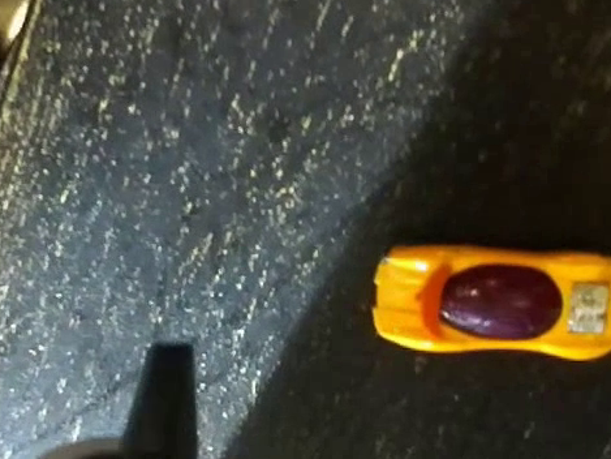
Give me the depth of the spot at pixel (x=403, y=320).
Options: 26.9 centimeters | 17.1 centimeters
26.9 centimeters
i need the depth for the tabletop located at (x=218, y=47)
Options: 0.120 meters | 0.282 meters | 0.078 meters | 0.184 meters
0.282 meters
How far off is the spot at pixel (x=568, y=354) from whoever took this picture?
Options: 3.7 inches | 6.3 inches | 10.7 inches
10.7 inches
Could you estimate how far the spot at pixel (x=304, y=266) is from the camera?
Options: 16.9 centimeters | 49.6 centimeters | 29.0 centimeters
29.0 centimeters
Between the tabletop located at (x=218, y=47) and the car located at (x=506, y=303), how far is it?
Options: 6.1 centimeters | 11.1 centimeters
11.1 centimeters
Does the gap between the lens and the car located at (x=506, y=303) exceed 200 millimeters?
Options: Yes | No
Yes
